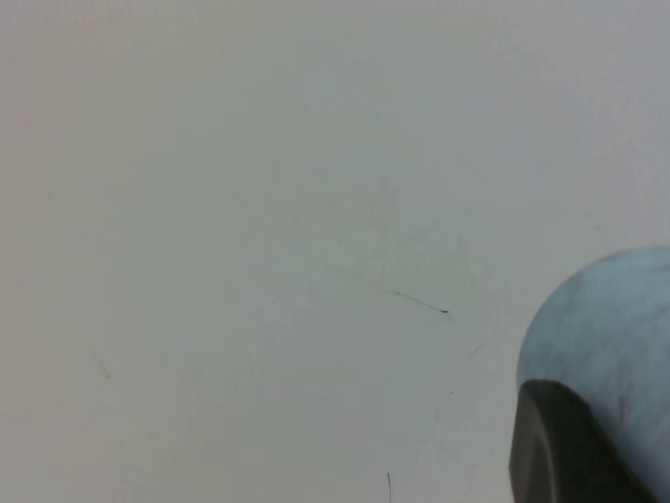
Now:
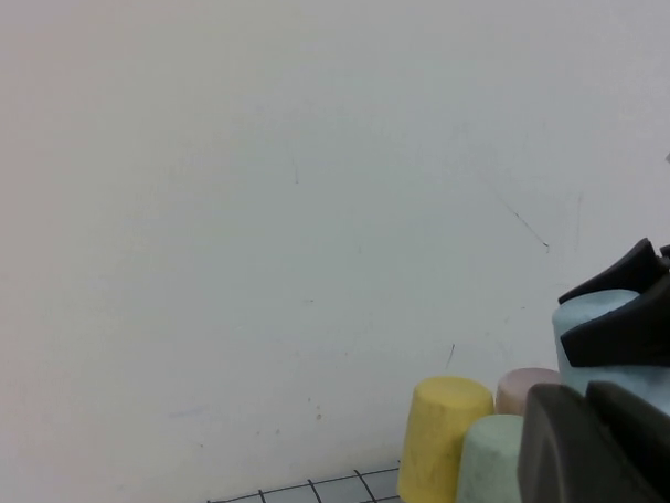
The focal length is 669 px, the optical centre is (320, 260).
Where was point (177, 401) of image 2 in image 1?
out of view
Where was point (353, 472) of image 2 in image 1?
out of view
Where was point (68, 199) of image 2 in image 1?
out of view
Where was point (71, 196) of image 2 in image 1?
out of view
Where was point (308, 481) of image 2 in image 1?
out of view
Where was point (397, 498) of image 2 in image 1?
out of view
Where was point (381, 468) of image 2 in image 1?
out of view
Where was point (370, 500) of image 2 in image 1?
out of view
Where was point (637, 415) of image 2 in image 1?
on the gripper
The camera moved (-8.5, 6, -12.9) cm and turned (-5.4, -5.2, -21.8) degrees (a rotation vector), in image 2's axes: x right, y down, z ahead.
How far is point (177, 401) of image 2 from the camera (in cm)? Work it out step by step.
Match in image 1: out of view, so can't triangulate
Depth by eye ≈ 59.6 cm
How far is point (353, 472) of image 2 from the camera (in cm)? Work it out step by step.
Match in image 1: out of view, so can't triangulate
Depth by eye ≈ 67.4 cm
